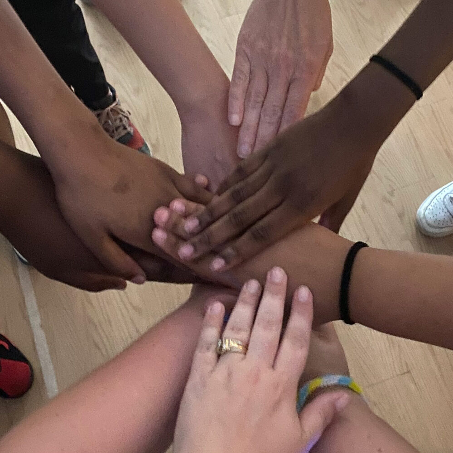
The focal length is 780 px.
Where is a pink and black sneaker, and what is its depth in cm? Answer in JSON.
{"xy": [118, 122], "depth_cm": 144.1}
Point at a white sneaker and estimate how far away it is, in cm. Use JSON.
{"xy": [442, 212], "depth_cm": 140.4}
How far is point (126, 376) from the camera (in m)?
0.98
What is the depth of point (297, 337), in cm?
98.0
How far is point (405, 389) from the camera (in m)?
1.33
